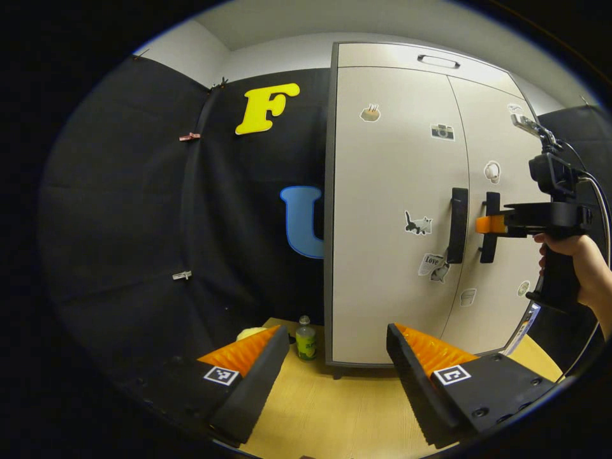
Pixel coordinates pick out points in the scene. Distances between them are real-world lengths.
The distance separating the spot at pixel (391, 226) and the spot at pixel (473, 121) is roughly 12.5 in.
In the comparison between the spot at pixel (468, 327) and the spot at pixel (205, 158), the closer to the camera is the spot at pixel (468, 327).
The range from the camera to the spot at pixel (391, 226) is 13.1 in.
